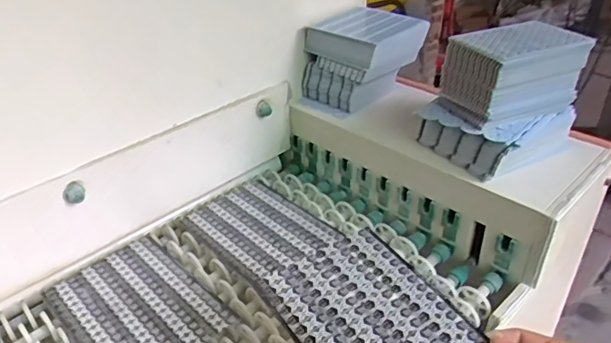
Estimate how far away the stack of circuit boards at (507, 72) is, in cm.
56.3
